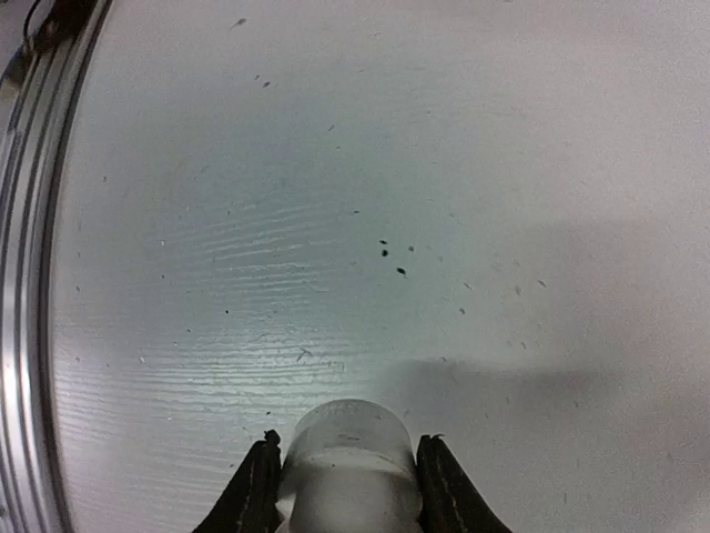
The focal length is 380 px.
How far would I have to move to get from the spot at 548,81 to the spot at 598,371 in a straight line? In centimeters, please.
approx. 15.4 cm
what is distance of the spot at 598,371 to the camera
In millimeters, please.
approx. 147 mm
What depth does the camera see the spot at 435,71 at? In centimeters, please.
approx. 18.7 cm
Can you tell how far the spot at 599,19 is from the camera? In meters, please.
approx. 0.175 m
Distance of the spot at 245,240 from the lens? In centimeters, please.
approx. 18.9 cm
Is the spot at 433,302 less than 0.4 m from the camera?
yes
